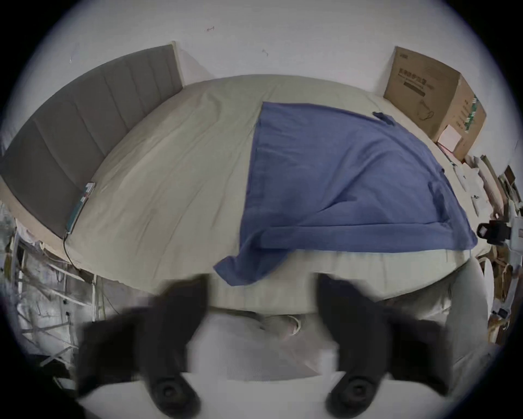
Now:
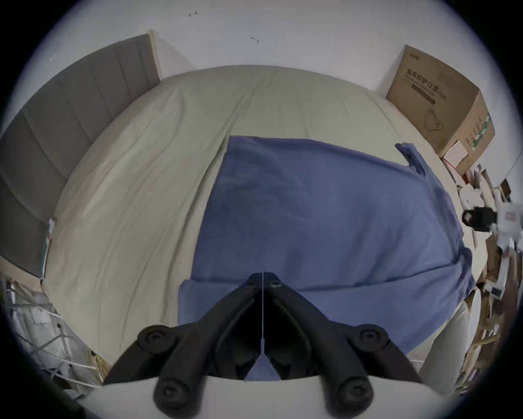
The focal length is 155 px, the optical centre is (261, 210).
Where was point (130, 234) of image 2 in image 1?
[192, 168]
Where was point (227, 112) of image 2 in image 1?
[254, 104]
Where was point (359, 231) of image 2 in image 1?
[358, 166]
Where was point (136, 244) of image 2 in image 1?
[199, 172]
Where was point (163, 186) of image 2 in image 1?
[217, 142]
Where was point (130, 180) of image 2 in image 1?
[185, 142]
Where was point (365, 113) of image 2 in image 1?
[361, 104]
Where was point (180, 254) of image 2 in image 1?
[237, 172]
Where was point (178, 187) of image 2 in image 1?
[230, 142]
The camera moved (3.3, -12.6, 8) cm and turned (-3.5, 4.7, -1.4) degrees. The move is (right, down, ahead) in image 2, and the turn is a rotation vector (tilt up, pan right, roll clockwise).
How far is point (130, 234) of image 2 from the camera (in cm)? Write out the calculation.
Same point in image 1: (192, 168)
Lens distortion: too large to triangulate
Estimated depth ~ 15.7 cm
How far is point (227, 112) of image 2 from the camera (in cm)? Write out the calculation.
Same point in image 1: (254, 104)
Lens distortion: too large to triangulate
Estimated depth ~ 30.1 cm
